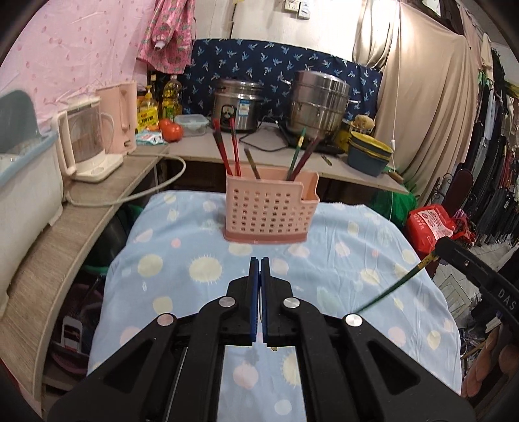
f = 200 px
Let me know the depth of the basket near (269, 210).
0.379 m.
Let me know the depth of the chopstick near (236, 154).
0.375 m.
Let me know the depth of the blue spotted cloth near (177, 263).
0.342 m.
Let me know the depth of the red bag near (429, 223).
0.824 m.
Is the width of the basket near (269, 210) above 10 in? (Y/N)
N.
